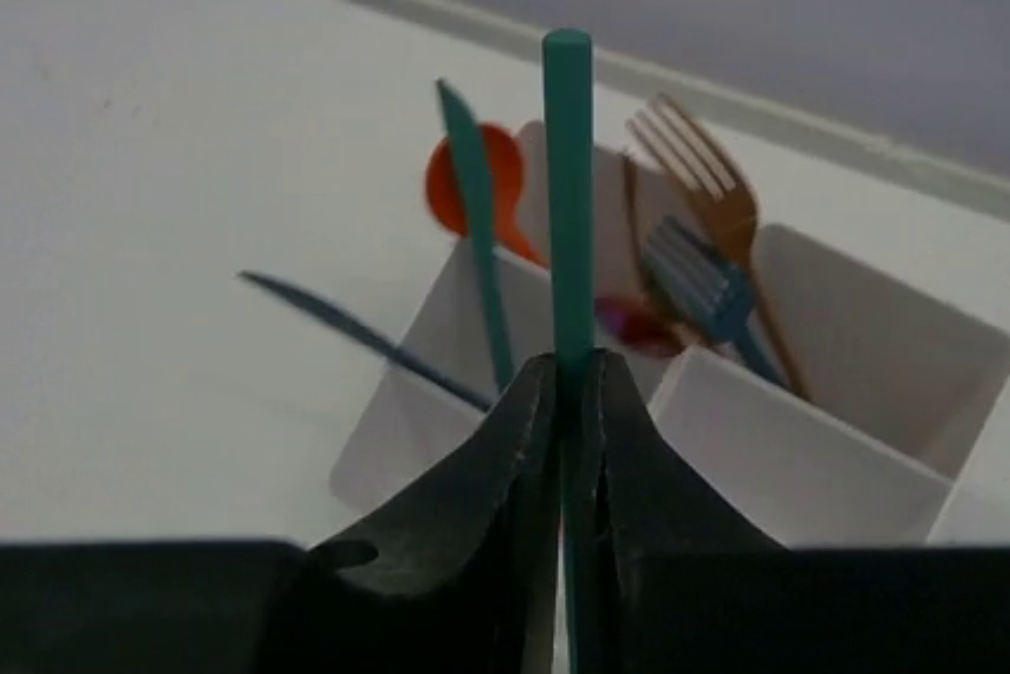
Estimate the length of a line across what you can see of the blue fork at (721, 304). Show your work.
True size ~ 2.3 cm
Edge pixels: (703, 327), (746, 274)
Apparent size = sqrt((746 - 703)**2 + (327 - 274)**2) = 68 px
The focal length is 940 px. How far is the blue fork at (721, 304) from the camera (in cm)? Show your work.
Depth = focal length * true size / apparent size = 940 * 2.3 / 68 = 31.8 cm
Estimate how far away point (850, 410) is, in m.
0.34
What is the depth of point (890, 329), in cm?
31.9
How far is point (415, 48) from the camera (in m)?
0.58
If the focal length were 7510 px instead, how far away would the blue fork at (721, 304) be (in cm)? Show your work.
Depth = focal length * true size / apparent size = 7510 * 2.3 / 68 = 254.0 cm
